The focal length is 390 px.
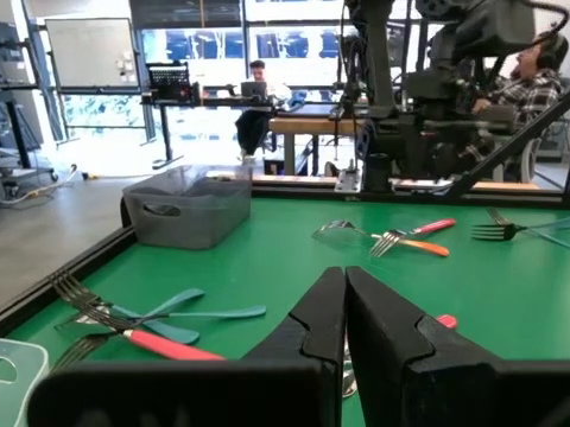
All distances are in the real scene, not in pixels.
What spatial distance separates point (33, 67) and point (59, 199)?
1514 mm

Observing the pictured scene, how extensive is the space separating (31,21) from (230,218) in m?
4.87

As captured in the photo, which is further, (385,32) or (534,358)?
(385,32)

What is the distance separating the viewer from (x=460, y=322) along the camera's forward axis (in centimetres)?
37.4

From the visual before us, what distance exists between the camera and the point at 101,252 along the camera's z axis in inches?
20.62

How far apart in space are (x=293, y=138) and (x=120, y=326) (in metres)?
1.87

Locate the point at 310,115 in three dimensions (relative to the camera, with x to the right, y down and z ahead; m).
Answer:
(0.149, -0.557, 2.192)

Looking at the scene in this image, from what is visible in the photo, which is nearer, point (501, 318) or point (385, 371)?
point (385, 371)

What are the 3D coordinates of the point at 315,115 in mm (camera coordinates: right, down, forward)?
(175, -556, 2187)

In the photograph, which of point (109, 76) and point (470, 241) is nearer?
point (470, 241)

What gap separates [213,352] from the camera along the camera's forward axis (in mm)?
349

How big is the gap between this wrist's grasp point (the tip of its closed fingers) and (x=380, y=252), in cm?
43.9

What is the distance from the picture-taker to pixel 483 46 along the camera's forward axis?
1.430ft

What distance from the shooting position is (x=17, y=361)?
24.1 cm

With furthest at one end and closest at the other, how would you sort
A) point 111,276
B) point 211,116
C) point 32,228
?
point 211,116, point 32,228, point 111,276

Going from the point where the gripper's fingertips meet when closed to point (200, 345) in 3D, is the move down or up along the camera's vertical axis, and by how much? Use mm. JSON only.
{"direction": "down", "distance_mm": 102}

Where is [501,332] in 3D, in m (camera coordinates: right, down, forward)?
(0.209, 0.115, 0.355)

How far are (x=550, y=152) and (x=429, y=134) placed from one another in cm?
462.4

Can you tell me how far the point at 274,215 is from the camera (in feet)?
2.25

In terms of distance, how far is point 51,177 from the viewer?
4.08 metres

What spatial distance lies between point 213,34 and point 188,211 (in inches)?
163.52

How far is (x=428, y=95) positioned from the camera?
464mm

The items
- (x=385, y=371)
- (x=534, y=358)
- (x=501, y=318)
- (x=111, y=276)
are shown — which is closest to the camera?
(x=385, y=371)

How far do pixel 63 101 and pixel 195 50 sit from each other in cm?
160.2

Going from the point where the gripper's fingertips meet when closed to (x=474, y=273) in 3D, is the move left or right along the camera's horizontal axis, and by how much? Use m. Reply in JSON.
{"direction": "right", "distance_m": 0.221}

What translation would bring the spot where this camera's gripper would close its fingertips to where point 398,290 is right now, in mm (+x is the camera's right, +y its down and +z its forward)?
(115, 68, 329)

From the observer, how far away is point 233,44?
13.741 ft
